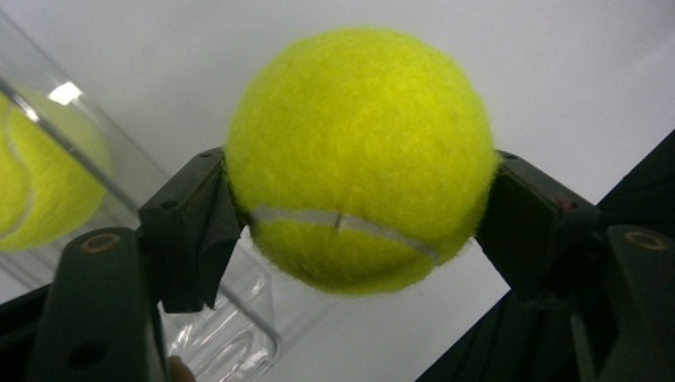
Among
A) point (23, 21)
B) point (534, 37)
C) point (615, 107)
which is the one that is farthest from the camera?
point (615, 107)

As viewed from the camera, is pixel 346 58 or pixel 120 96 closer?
pixel 346 58

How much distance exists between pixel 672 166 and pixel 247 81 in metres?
0.324

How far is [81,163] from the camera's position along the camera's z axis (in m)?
0.138

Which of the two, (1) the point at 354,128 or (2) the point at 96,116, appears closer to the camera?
(1) the point at 354,128

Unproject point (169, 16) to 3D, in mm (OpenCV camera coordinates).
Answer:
(-90, -93, 183)

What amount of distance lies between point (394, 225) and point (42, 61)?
20.8cm

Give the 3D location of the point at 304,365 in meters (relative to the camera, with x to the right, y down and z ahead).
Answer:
(-0.022, 0.114, 0.226)

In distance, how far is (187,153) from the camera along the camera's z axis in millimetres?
194

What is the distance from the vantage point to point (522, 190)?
8.0cm

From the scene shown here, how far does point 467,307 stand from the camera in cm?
24.7

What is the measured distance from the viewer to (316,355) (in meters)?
0.226

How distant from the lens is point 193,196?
75mm

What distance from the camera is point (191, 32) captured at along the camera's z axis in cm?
18.6

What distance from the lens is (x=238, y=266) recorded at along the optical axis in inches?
8.15

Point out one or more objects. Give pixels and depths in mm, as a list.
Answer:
- ball [358, 152]: 59 mm

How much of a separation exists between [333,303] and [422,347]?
0.248 feet

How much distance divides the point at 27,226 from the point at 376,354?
0.204m
